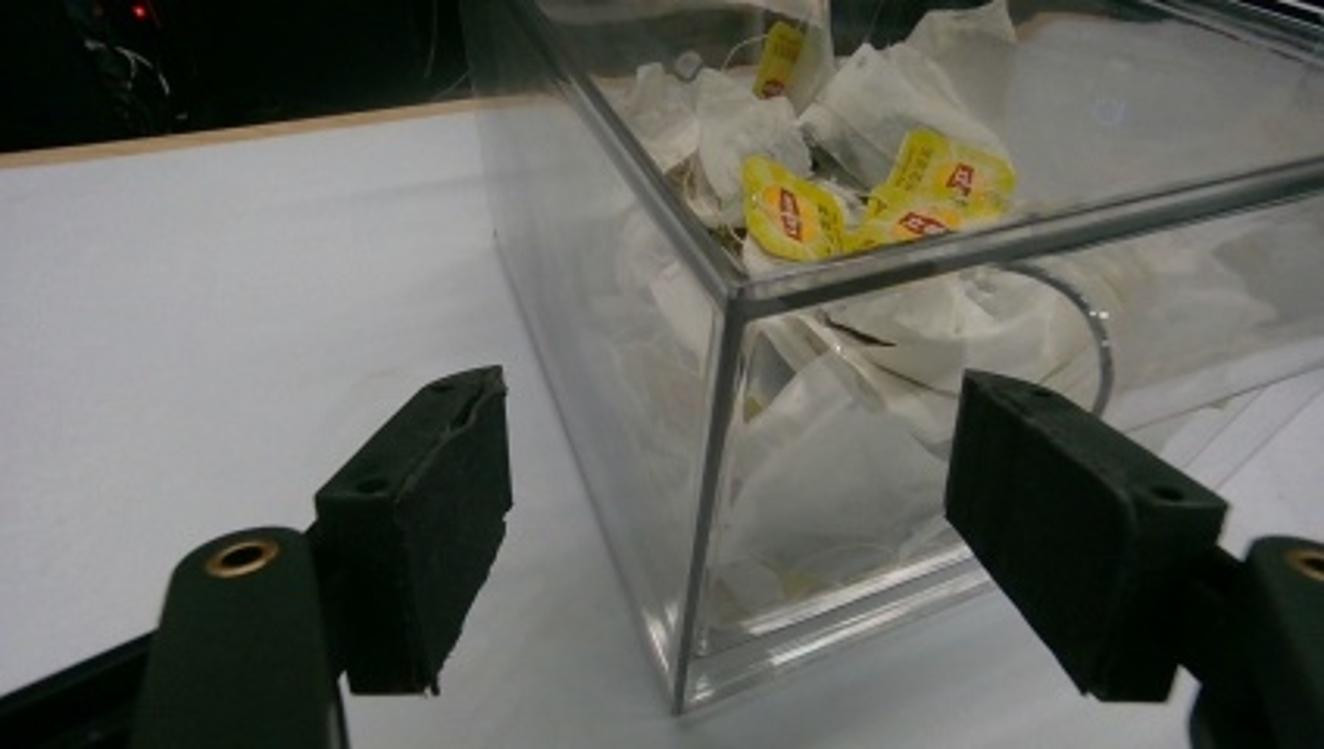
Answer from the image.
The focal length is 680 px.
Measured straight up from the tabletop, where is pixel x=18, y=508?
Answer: Approximately 0.000 meters.
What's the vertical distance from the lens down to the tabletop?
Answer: Approximately 0.153 meters.
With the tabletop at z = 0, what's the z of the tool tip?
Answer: Approximately 0.068 meters.
